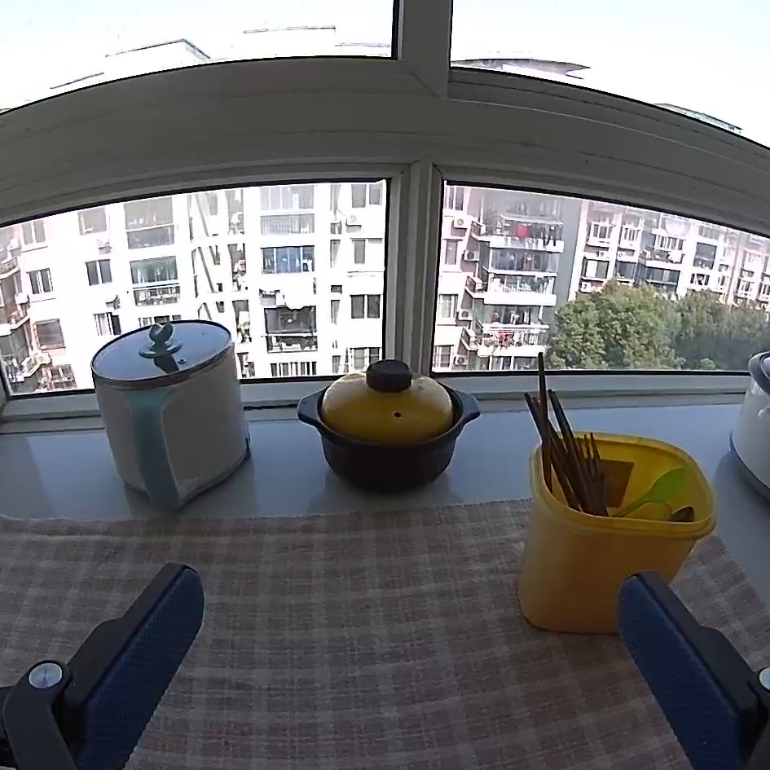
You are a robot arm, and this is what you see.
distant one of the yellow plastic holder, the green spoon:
the green spoon
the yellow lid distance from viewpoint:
516 millimetres
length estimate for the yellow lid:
142 millimetres
